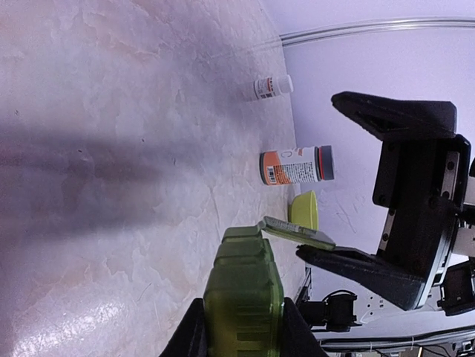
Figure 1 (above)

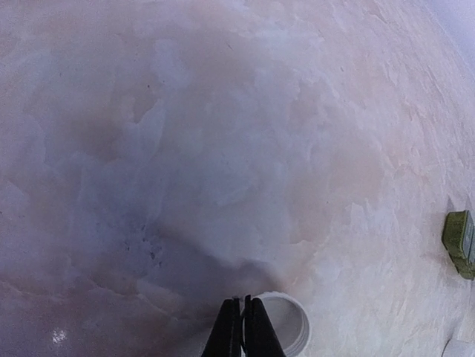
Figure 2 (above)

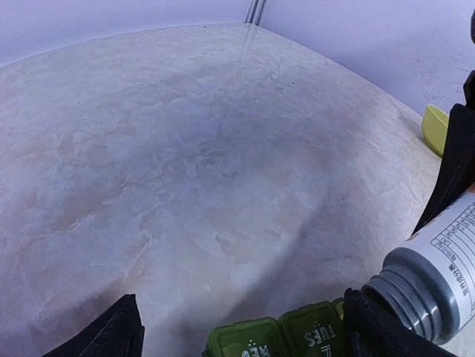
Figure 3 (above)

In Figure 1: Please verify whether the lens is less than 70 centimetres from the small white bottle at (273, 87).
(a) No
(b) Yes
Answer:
b
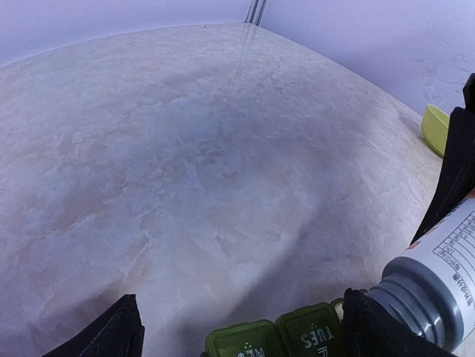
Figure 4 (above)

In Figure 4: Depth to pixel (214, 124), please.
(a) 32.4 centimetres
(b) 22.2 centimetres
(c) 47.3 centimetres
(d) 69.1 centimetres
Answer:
b
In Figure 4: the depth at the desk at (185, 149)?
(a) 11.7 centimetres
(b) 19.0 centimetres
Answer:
b
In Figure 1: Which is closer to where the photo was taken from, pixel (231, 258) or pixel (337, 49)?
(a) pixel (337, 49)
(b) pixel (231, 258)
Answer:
b
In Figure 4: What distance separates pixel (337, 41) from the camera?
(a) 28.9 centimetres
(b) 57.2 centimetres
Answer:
b
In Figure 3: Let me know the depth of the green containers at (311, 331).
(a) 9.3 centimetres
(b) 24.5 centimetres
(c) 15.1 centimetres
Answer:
a
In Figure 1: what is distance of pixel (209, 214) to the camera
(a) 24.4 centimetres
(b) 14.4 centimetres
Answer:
a
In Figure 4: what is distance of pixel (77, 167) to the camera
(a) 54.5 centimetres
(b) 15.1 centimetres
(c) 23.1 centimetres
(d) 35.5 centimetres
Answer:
b
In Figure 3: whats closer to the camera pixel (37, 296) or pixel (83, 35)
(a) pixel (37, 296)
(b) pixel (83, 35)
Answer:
a
